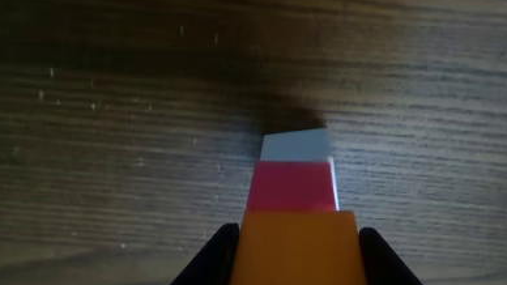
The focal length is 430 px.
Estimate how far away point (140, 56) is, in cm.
16.1
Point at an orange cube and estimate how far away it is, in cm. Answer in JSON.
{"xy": [297, 283], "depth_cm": 7.6}
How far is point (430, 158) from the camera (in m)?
0.17
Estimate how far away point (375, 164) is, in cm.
17.3
